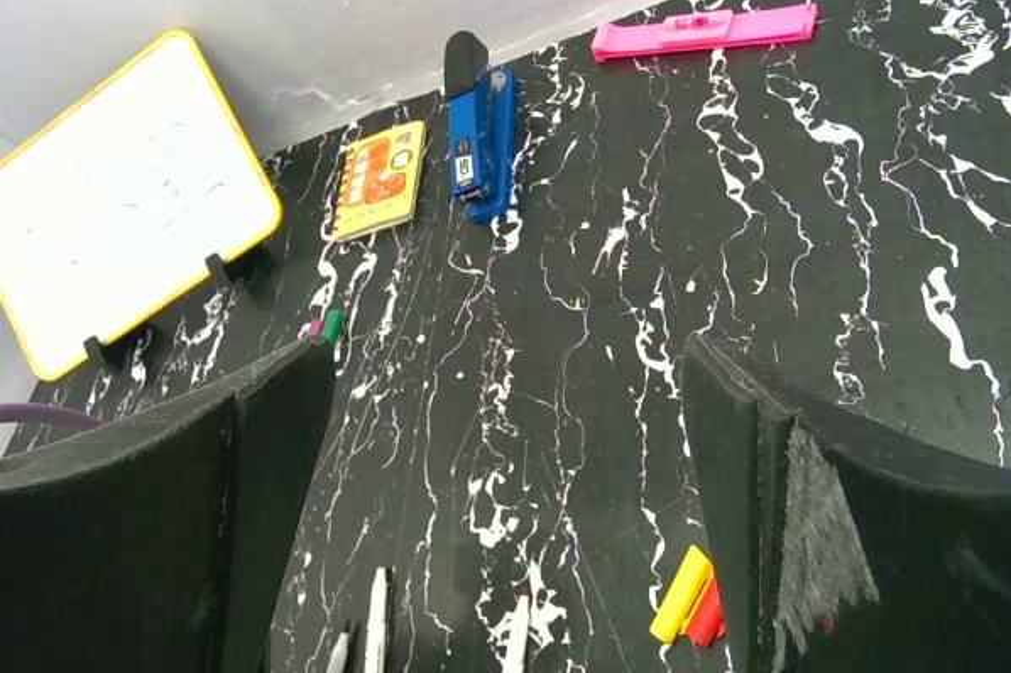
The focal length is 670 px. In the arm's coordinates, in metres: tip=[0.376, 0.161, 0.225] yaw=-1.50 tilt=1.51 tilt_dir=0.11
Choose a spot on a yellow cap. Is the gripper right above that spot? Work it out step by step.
Yellow cap: pixel (694, 579)
Spot straight below the gripper: (743, 541)
Error right in the picture ≈ -0.023 m
Error up in the picture ≈ -0.014 m
Picture right, in the arm's axes = (cos(yaw), sin(yaw)) = (cos(-1.50), sin(-1.50)) = (0.071, -0.997)
Picture up, in the arm's axes = (-sin(yaw), cos(yaw)) = (0.997, 0.071)
Move = error right × picture right + error up × picture up = -0.023 × (0.071, -0.997) + (-0.014) × (0.997, 0.071) = (-0.016, 0.022) m
New position = tip + move = (0.376, 0.161) + (-0.016, 0.022) = (0.360, 0.183) m
Distance to move = √((-0.016)² + 0.022²) = 0.027 m
Lined up (within 0.02 m)? 0.027 ≥ 0.02, so no
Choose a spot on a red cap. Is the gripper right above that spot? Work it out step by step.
Red cap: pixel (707, 623)
Spot straight below the gripper: (743, 541)
Error right in the picture ≈ -0.020 m
Error up in the picture ≈ -0.033 m
Picture right, in the arm's axes = (cos(yaw), sin(yaw)) = (cos(-1.50), sin(-1.50)) = (0.071, -0.997)
Picture up, in the arm's axes = (-sin(yaw), cos(yaw)) = (0.997, 0.071)
Move = error right × picture right + error up × picture up = -0.020 × (0.071, -0.997) + (-0.033) × (0.997, 0.071) = (-0.034, 0.018) m
New position = tip + move = (0.376, 0.161) + (-0.034, 0.018) = (0.342, 0.179) m
Distance to move = √((-0.034)² + 0.018²) = 0.038 m
Lined up (within 0.02 m)? 0.038 ≥ 0.02, so no
